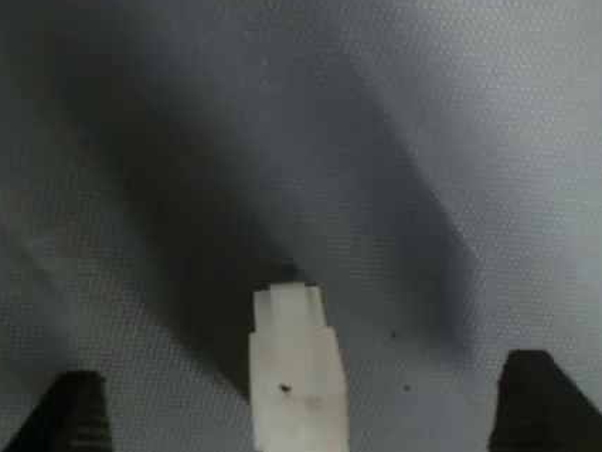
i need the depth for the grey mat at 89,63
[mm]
113
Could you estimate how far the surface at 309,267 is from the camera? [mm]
130
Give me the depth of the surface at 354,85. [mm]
118
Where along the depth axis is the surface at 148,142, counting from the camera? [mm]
119
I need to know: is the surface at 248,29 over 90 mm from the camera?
yes
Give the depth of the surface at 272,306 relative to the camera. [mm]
123
